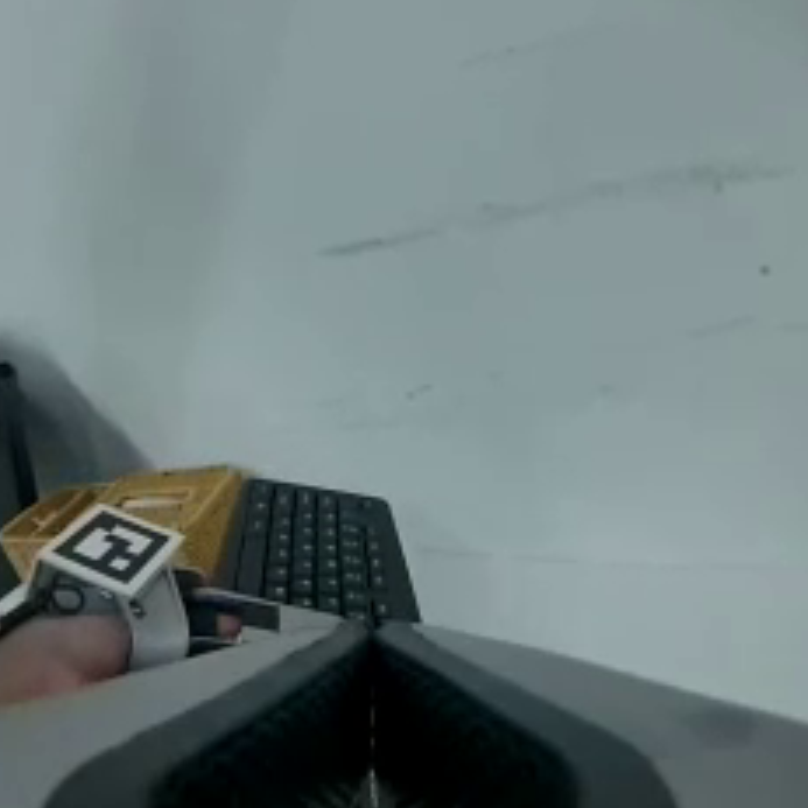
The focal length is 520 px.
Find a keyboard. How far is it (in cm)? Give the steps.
Location: (309, 550)
Edge pixels: (239, 537), (404, 567)
Size in the image = sqrt((404 - 239)^2 + (567 - 537)^2) = 168 px
Physical size ≈ 13.8 cm
Distance from the camera = focal length * physical size / size in the image = 520 * 13.8 / 168 = 42.7 cm
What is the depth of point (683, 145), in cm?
29.3
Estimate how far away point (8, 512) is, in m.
0.652
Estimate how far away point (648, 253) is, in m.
0.329
